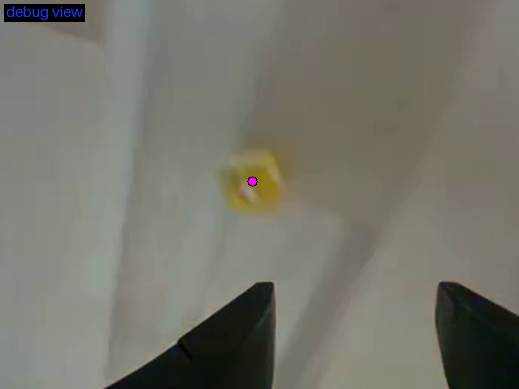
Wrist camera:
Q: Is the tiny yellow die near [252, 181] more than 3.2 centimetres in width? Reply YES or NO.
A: NO
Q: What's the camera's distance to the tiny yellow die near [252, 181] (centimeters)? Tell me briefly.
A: The range from the camera to the tiny yellow die near [252, 181] is 15 centimetres.
